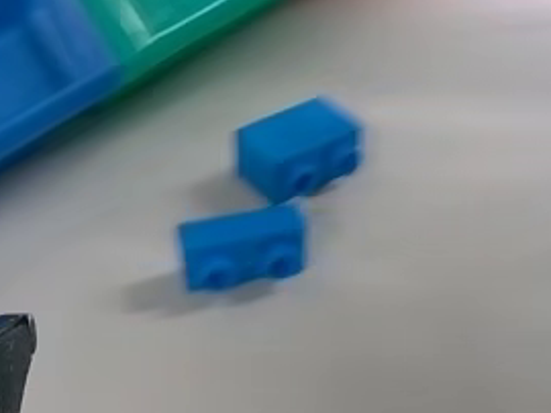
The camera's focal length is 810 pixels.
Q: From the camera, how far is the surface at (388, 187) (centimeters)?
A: 23.3 cm
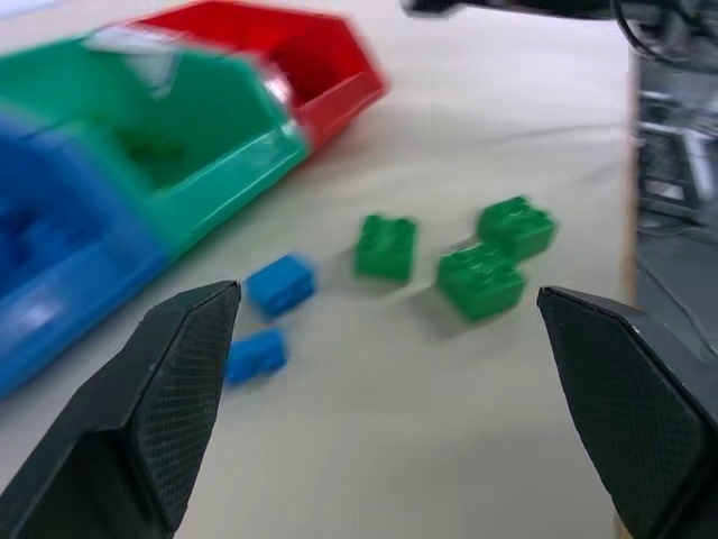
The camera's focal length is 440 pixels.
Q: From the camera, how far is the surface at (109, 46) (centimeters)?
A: 29.1 cm
